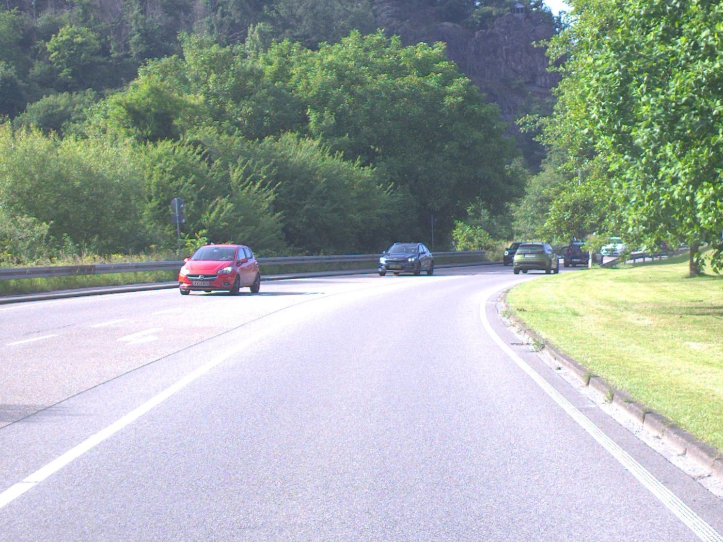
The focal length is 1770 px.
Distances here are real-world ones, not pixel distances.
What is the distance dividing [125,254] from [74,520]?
191 ft

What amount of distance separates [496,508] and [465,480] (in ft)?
4.16

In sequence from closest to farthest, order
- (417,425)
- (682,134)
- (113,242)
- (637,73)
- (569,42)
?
(417,425) < (682,134) < (637,73) < (569,42) < (113,242)

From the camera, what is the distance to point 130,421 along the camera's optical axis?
1528cm

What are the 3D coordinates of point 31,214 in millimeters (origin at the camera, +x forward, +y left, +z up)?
(66201, 12279, 2085)

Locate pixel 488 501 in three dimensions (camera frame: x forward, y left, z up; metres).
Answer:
(10.66, -0.76, -1.38)

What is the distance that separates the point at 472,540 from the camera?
9.22 metres

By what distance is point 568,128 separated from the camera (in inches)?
1431

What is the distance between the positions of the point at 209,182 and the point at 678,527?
68.7 m

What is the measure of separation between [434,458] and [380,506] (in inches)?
90.0

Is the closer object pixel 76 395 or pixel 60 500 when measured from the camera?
pixel 60 500

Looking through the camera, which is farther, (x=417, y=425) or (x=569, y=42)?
(x=569, y=42)

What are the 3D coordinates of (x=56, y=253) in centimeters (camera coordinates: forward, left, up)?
(6128, 1050, 61)

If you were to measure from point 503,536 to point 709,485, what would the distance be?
7.87ft

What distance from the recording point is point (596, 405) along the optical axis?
54.8 ft

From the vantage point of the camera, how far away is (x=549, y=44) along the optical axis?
40.3 m

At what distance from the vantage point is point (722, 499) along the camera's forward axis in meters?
10.7

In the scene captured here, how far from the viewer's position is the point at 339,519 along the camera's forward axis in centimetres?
990

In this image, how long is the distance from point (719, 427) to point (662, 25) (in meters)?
14.7

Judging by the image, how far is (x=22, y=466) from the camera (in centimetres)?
1203

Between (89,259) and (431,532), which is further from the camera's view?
(89,259)

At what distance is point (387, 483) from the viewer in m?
11.3

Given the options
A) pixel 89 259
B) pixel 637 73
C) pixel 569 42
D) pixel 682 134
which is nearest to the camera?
pixel 682 134
